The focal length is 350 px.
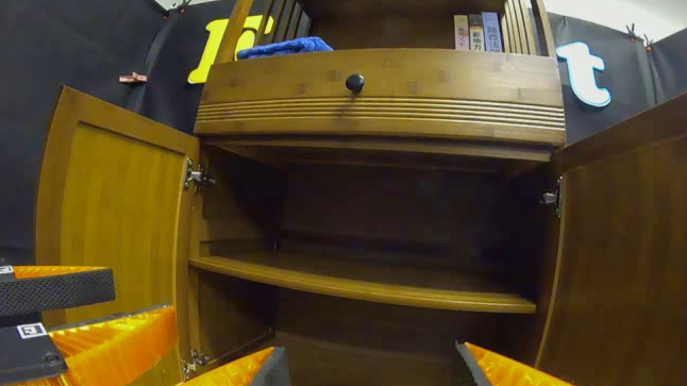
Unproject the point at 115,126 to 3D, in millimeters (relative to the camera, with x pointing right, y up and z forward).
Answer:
(-300, 99, 366)

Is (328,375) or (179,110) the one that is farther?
(179,110)

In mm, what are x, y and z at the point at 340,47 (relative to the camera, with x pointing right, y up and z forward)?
(-14, 486, 919)

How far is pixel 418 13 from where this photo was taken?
85.1 centimetres

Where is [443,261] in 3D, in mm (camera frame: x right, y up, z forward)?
(232, -180, 751)

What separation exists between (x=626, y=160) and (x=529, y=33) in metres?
0.45

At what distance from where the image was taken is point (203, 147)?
0.54 meters

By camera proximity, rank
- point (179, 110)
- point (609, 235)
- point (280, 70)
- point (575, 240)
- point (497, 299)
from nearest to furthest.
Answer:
point (609, 235), point (575, 240), point (497, 299), point (280, 70), point (179, 110)

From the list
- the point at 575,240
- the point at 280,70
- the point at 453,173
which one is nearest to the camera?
the point at 575,240

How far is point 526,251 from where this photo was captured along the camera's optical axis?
46.3cm

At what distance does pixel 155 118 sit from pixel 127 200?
0.73m

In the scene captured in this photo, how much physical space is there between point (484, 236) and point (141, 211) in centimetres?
69.9

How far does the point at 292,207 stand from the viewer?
86.2 cm

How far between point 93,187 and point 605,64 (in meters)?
1.45

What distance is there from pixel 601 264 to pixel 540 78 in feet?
0.96

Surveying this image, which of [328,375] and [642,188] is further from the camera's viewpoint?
[328,375]

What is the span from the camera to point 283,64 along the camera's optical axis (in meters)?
0.50

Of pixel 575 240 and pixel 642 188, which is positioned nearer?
pixel 642 188

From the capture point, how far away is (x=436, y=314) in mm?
752

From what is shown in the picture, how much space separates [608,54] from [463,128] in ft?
3.47

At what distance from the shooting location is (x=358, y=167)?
837mm

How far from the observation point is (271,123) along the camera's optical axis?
1.581 feet

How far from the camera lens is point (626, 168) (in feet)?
0.74
